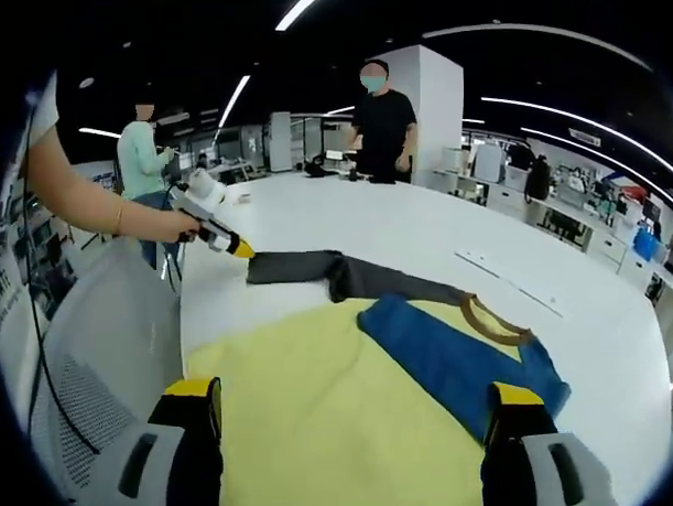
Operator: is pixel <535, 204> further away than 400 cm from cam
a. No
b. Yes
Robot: a.
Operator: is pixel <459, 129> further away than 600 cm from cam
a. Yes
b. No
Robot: b.
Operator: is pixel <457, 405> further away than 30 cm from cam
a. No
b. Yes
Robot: a.
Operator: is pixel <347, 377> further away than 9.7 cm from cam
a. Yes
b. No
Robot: a.
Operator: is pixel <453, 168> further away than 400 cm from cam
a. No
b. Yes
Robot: a.
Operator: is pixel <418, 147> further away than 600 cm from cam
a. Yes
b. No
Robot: b.
